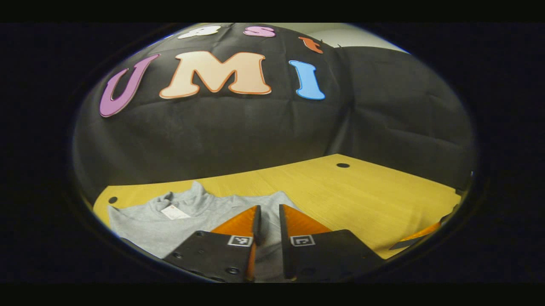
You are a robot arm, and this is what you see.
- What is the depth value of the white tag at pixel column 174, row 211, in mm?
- 216 millimeters
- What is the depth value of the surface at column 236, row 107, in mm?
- 371 millimeters
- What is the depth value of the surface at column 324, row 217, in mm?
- 232 millimeters
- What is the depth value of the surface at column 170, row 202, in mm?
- 242 millimeters
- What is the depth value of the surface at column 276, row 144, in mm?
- 453 millimeters
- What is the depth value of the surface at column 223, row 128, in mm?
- 376 millimeters
